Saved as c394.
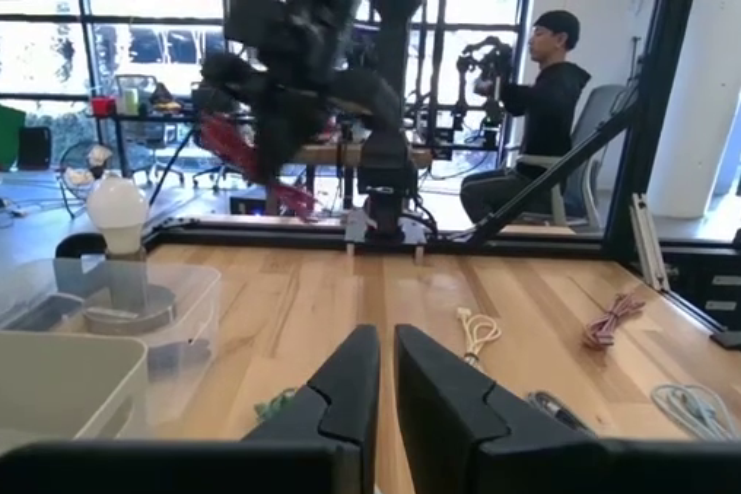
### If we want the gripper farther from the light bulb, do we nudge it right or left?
right

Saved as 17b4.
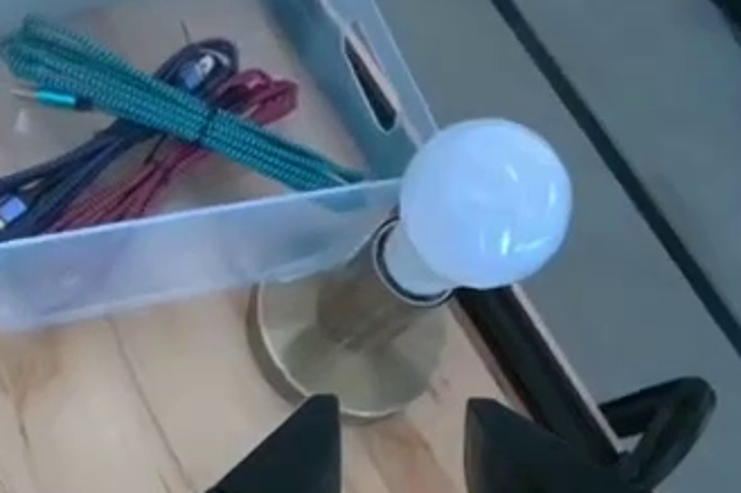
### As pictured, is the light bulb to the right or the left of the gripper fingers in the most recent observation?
right

